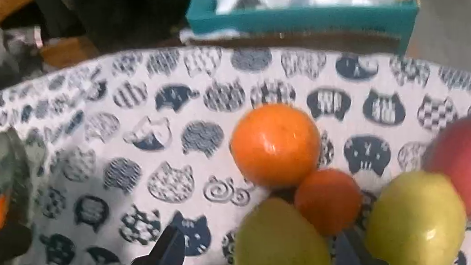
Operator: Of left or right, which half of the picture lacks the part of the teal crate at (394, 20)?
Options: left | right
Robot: left
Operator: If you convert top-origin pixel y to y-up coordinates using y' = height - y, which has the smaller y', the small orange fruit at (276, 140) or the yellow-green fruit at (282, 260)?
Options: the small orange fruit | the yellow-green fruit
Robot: the yellow-green fruit
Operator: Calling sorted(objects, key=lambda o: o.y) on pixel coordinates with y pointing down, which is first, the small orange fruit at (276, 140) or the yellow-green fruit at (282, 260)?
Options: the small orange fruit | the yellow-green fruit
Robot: the small orange fruit
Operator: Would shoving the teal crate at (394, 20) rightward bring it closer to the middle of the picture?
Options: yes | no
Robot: no
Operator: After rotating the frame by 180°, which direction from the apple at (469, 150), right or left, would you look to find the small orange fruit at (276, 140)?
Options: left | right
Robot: right
